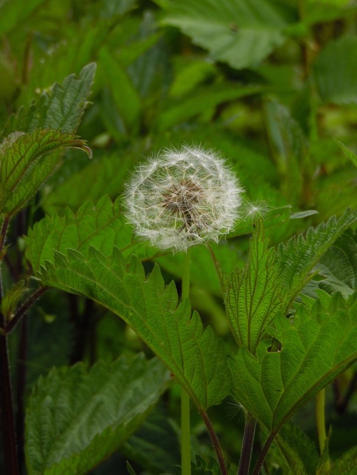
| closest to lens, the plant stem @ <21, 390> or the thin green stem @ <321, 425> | thin green stem |
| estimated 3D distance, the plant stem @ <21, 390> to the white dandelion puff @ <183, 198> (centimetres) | 15 |
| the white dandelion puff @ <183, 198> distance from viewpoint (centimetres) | 33 |
